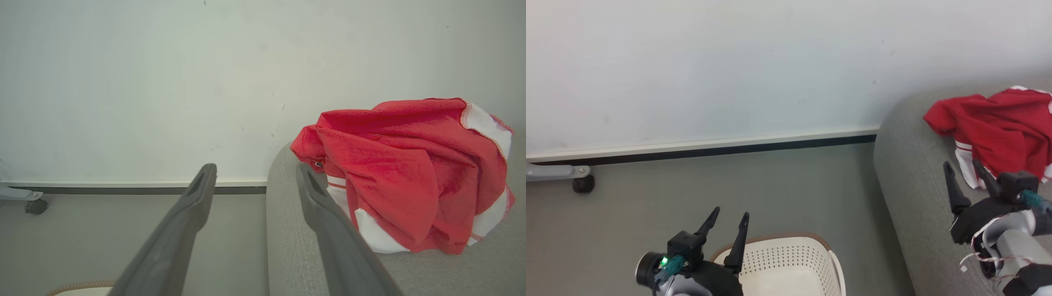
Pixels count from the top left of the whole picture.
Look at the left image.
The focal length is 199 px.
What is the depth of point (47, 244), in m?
0.583
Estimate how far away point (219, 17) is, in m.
0.422
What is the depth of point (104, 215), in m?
0.674
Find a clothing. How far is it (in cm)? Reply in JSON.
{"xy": [411, 176], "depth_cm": 18.7}
